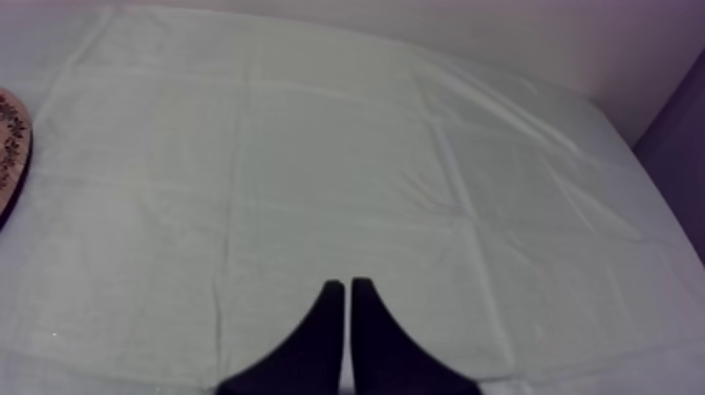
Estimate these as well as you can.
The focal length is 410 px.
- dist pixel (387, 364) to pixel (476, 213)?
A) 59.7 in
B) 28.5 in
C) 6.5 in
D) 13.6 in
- D)
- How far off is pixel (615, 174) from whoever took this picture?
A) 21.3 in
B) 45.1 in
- A)
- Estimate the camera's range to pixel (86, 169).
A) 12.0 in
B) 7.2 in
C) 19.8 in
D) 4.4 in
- A)
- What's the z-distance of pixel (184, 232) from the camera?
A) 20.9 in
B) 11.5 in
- B)
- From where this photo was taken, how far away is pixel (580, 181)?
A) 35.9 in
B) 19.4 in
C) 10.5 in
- B)
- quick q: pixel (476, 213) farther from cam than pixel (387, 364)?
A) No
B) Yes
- B)
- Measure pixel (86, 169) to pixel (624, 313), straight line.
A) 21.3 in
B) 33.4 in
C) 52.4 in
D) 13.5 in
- A)
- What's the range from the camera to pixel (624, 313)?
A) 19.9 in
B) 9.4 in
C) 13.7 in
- C)
